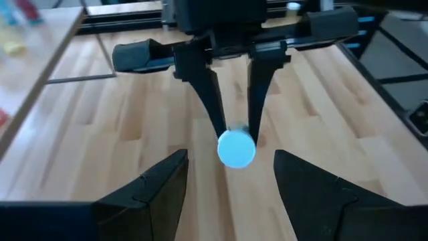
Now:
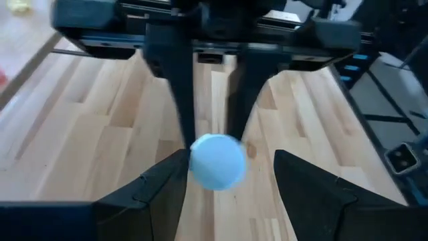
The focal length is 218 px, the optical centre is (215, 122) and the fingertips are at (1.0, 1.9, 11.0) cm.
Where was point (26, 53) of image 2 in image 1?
[23, 89]
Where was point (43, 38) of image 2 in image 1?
[37, 72]
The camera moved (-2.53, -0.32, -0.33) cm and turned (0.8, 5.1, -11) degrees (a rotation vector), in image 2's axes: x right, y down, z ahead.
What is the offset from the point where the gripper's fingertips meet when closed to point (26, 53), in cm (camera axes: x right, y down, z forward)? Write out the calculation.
Same point in image 1: (23, 89)
Lens distortion: small
Without the rotation = (23, 89) rotated by (-0.8, -5.1, 11) degrees = (-3, 48)
Parallax in x = -3 - 26 = -29 px
Pixels from centre = -3 - 215 = -218 px
Depth = (focal length * move right - pixels from centre * move ahead) / parallax = (218 * (-2.53) - (-218) * (-0.33)) / (-29) = (-551.54 - 71.94) / (-29) = -623.48 / (-29) = 21.5 cm
Right of the camera: about -19.0 cm
Down from the camera: about -6.9 cm
From the fingertips = (right, down, depth) - fingertips = (-19.0, -6.9, 21.5) - (1.0, 1.9, 11.0) = (-20.0, -8.8, 10.5) cm
Is that point where the fingertips would close? no
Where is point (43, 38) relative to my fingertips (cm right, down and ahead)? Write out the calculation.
Same point in image 1: (37, 72)
Lens distortion: small
Without the rotation = (37, 72) rotated by (-0.8, -5.1, 11) degrees = (17, 34)
Parallax in x = 17 - 43 = -26 px
Pixels from centre = 17 - 215 = -198 px
Depth = (focal length * move right - pixels from centre * move ahead) / parallax = (218 * (-2.53) - (-198) * (-0.33)) / (-26) = (-551.54 - 65.34) / (-26) = -616.88 / (-26) = 23.7 cm
Right of the camera: about -19.0 cm
Down from the camera: about -9.3 cm
From the fingertips = (right, down, depth) - fingertips = (-19.0, -9.3, 23.7) - (1.0, 1.9, 11.0) = (-20.0, -11.2, 12.7) cm
Is that point where the fingertips would close? no
